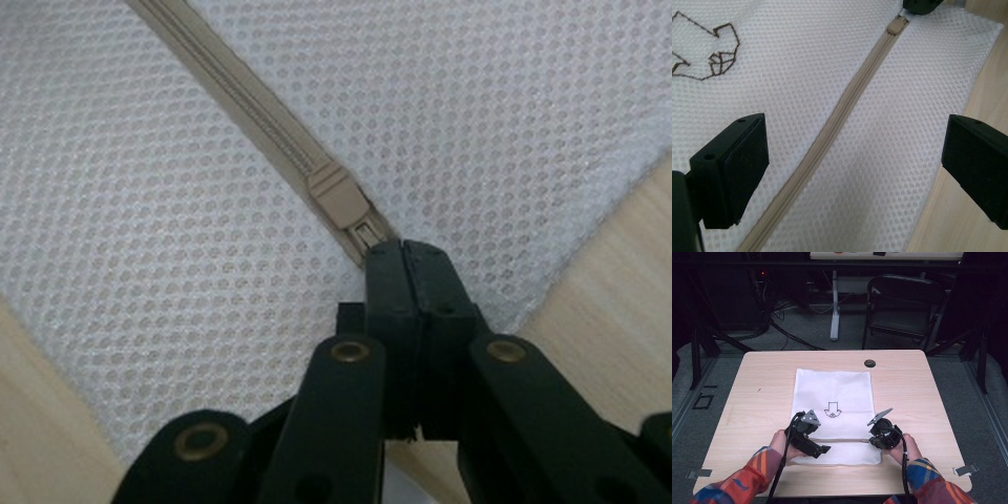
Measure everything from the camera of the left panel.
Tell me how far into the scene the beige slider seen at <336, 194> sits, measured from the camera. (in cm) Answer: Estimated at 11.1 centimetres.
Which is nearer to us in this shot, the point at <47, 186> or the point at <481, 282>? Answer: The point at <481, 282> is closer to the camera.
Please compute the straight-line distance between the point at <40, 477> and the beige slider seen at <336, 194>. (in cm) Answer: Estimated: 10.3 centimetres.
